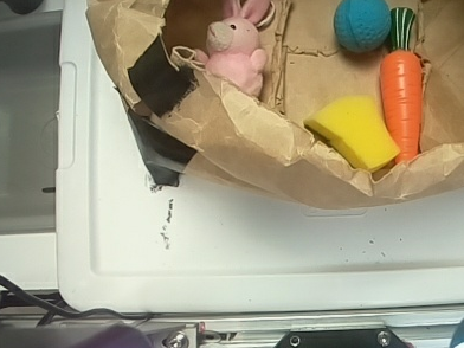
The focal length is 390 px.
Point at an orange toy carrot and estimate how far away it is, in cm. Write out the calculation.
Location: (401, 66)
Edge pixels: (381, 85), (421, 85)
Span in the image = 421 − 381 = 40 px
Real span ≈ 2.7 cm
Distance = focal length × real span / span in the image = 390 × 2.7 / 40 = 26.3 cm
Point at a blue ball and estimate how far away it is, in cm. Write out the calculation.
Location: (362, 13)
Edge pixels: (334, 21), (390, 21)
Span in the image = 390 − 334 = 56 px
Real span ≈ 3.7 cm
Distance = focal length × real span / span in the image = 390 × 3.7 / 56 = 25.8 cm
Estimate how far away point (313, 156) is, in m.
0.155
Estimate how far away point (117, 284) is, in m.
0.278
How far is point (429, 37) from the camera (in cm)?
28.2
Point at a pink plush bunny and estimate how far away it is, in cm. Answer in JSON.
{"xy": [236, 58], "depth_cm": 25.4}
